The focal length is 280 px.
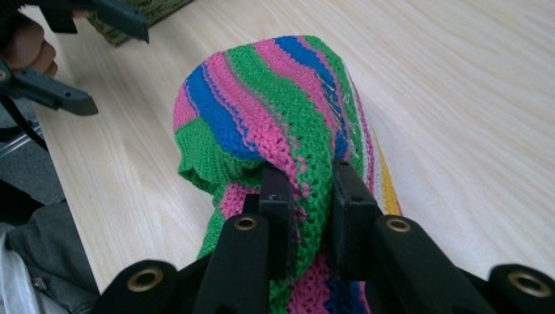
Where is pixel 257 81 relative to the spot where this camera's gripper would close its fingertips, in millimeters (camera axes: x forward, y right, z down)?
(12, -17, -41)

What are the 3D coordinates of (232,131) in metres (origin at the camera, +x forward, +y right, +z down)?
(0.100, -0.015, -0.009)

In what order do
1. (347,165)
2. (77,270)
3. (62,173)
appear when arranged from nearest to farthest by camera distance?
(347,165) → (62,173) → (77,270)

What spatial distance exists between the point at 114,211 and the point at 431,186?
0.255 metres

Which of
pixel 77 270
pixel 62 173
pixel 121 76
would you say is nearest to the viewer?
pixel 62 173

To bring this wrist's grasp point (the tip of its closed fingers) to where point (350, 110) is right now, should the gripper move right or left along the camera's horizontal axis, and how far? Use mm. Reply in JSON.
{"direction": "right", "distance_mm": 27}

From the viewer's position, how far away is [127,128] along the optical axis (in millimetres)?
273

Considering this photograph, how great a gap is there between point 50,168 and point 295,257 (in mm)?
1356

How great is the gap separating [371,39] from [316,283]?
0.237 m

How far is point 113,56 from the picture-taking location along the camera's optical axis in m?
0.312

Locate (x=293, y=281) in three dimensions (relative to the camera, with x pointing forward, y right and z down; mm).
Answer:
(82, 5, 36)

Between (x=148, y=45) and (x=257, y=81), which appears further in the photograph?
(x=148, y=45)

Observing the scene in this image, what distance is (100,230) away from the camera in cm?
23.8

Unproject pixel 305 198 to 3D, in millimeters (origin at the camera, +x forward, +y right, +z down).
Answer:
(85, 9, 12)

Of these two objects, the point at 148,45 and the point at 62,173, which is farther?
the point at 148,45

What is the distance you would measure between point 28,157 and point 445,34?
146.6 cm

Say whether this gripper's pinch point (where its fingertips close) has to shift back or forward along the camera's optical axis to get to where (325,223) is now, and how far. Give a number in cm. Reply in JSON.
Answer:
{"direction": "back", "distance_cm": 2.6}

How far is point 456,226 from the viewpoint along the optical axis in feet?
0.631

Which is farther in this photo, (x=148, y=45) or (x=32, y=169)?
(x=32, y=169)

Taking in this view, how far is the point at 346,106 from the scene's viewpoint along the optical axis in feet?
0.449

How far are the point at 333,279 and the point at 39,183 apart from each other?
53.87 inches

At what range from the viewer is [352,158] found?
0.125 meters

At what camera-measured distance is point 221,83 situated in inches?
5.04

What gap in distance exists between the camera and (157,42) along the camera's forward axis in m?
0.308

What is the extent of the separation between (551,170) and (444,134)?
70mm

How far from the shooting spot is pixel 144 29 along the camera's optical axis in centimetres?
21.7

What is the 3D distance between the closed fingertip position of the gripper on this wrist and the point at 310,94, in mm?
34
